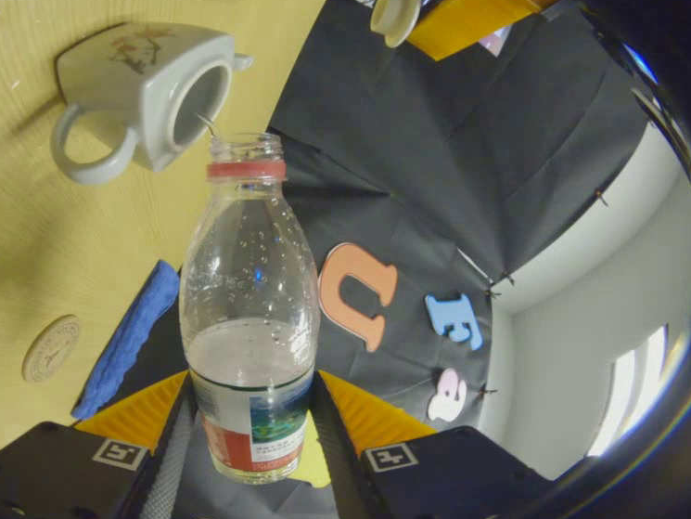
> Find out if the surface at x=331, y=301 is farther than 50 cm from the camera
Yep.
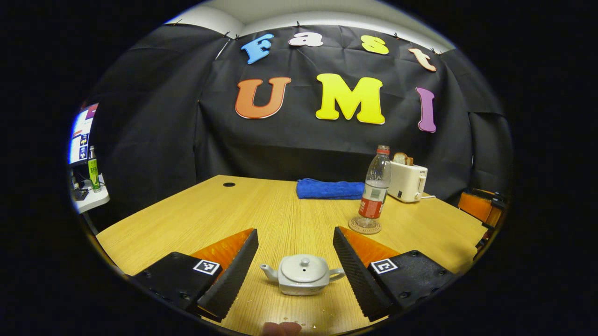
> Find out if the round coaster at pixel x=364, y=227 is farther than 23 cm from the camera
Yep.
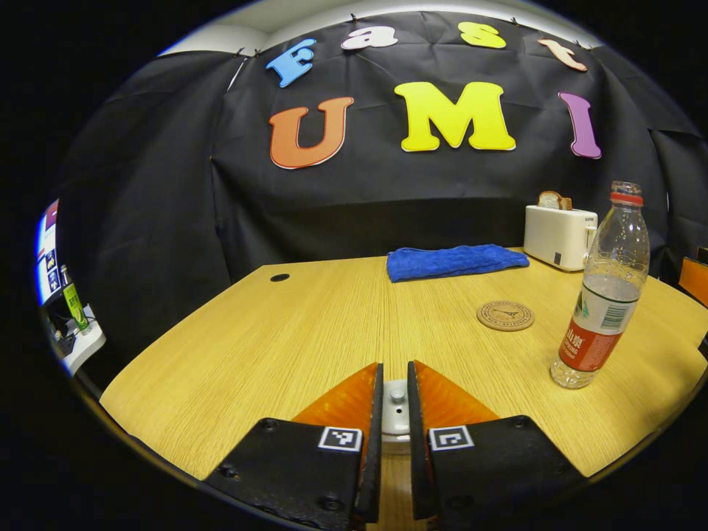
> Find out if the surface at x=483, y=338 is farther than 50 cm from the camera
Nope.
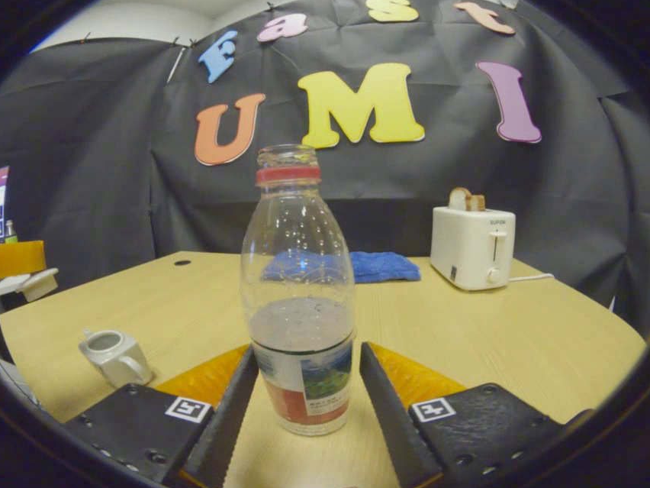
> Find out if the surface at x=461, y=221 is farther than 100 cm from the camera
Nope.
